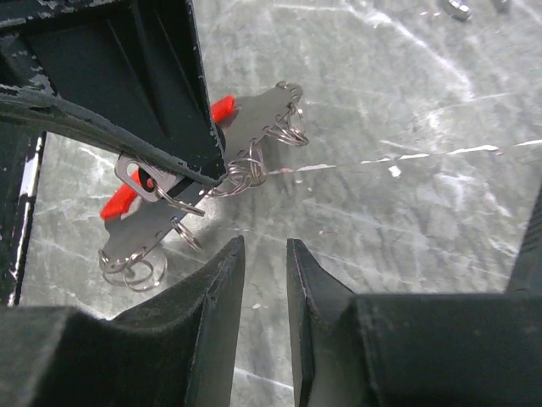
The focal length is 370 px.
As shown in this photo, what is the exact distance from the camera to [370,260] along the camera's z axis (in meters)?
0.215

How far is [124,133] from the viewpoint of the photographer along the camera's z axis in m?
0.127

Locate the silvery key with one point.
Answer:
[136, 172]

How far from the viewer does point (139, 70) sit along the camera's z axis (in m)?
0.132

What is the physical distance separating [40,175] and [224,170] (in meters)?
0.186

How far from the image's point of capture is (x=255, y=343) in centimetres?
21.3

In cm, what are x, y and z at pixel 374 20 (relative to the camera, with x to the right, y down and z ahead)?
(7.6, -13.4, 26.6)

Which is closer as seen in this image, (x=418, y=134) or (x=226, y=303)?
(x=226, y=303)

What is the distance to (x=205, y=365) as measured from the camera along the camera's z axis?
3.07 inches

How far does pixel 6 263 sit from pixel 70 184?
0.225 feet

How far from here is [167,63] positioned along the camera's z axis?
14.1cm

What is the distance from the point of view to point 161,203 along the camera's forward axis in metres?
0.181

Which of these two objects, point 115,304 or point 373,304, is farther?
point 115,304

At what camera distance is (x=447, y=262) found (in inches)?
8.15

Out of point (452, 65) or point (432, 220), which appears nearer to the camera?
point (432, 220)

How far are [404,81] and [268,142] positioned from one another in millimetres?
102

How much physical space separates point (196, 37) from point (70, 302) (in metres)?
0.193

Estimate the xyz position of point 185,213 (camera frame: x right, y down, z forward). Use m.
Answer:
(-0.040, 0.005, 0.172)
